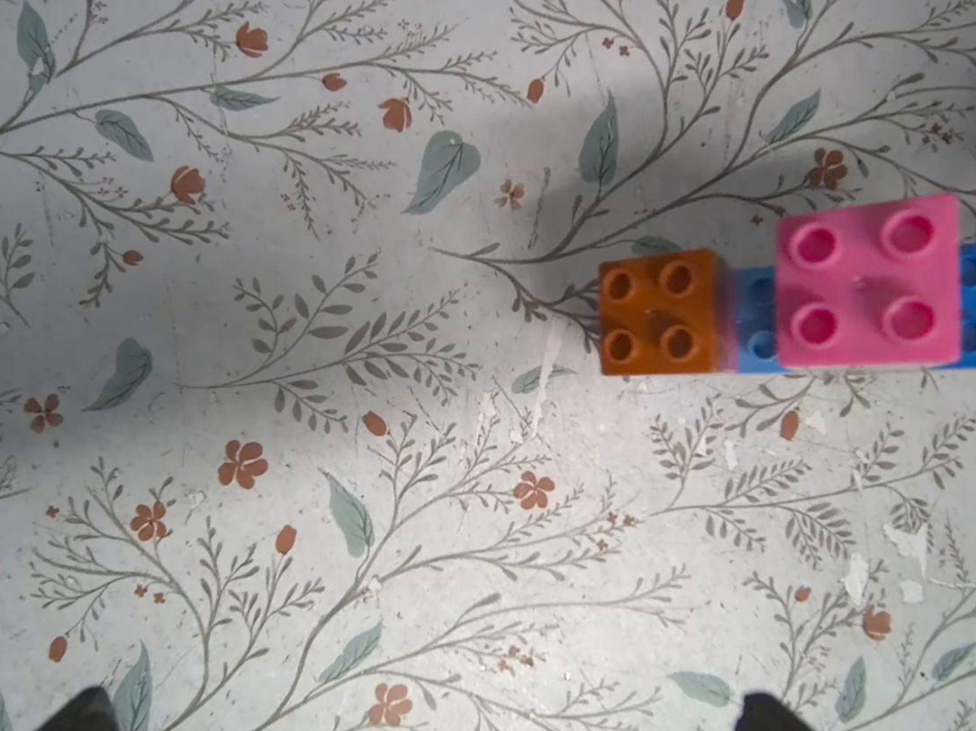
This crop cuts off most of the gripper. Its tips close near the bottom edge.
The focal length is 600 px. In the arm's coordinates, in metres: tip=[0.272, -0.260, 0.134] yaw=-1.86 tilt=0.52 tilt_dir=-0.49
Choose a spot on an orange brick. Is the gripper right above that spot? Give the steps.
Orange brick: at (658, 309)
Spot straight below the gripper: (406, 552)
Gap right in the image ≈ 0.070 m
Gap up in the image ≈ 0.075 m
Image right, in the arm's axes = (cos(yaw), sin(yaw)) = (cos(-1.86), sin(-1.86)) = (-0.285, -0.958)
Image up, in the arm's axes = (-sin(yaw), cos(yaw)) = (0.958, -0.285)
Move = gap right · image right + gap up · image up = 0.070 · (-0.285, -0.958) + 0.075 · (0.958, -0.285) = (0.052, -0.088) m
Target = tip + move = (0.272, -0.260) + (0.052, -0.088) = (0.324, -0.348) m
Distance to move = √(0.052² + (-0.088)²) = 0.102 m
Lined up (within 0.02 m)? 0.102 ≥ 0.02, so no
